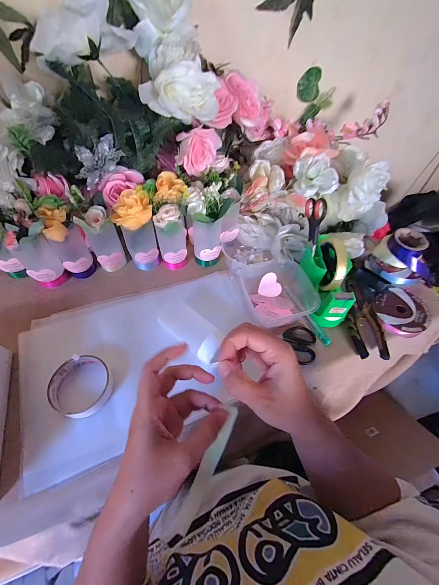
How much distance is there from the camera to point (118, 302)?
0.475 m

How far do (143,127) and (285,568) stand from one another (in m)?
0.572

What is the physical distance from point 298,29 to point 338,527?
75.6 cm

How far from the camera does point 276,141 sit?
0.536 meters

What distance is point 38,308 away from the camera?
45.9cm

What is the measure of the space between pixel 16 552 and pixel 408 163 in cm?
147.1

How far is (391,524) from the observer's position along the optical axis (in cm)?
27.4

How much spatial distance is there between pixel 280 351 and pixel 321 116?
0.664 metres

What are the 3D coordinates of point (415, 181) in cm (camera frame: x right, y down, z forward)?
(78.0, -44.3, 103.9)

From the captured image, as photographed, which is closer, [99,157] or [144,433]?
[144,433]

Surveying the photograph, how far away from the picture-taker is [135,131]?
16.75 inches

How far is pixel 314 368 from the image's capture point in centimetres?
41.7

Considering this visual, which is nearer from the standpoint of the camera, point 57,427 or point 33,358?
point 57,427

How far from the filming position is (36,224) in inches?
15.56

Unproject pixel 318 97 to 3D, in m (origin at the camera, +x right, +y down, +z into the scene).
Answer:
(0.227, -0.447, 0.596)

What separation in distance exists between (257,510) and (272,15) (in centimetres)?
76.5

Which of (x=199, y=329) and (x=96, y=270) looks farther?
(x=96, y=270)

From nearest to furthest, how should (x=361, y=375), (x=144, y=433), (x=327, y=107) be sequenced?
(x=144, y=433), (x=361, y=375), (x=327, y=107)

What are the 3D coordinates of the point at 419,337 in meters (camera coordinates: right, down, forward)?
(0.401, 0.091, 0.523)

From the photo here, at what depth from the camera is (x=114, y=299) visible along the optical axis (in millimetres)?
484

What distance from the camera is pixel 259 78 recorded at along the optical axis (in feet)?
1.745

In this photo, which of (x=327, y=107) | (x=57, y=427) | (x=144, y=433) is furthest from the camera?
(x=327, y=107)

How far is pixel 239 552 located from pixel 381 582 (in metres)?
0.121
